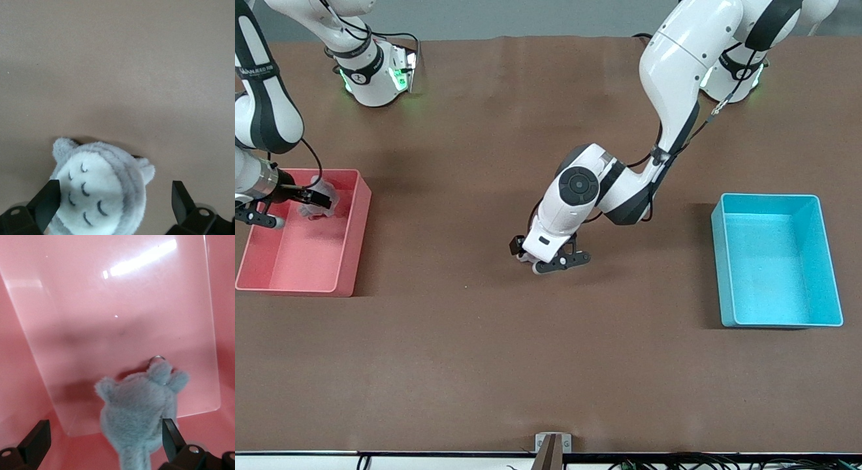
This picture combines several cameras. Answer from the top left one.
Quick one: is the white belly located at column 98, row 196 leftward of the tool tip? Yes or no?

yes

